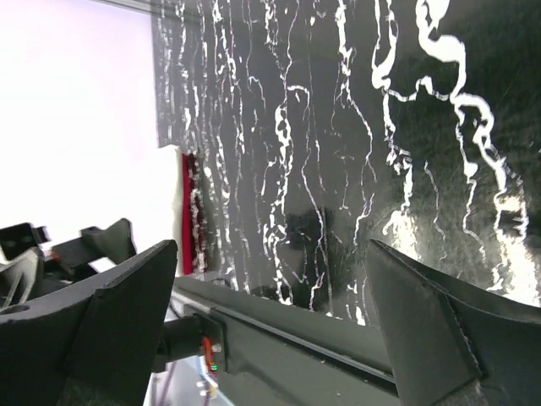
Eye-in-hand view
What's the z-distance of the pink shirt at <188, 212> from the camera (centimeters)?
60.5 centimeters
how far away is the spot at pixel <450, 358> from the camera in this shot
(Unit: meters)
0.080 meters
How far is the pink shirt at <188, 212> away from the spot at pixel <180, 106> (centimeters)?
20.6 centimeters
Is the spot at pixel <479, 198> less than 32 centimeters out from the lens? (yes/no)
yes
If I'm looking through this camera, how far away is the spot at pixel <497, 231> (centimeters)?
16.9 centimeters
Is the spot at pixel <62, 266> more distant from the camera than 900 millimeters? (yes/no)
no
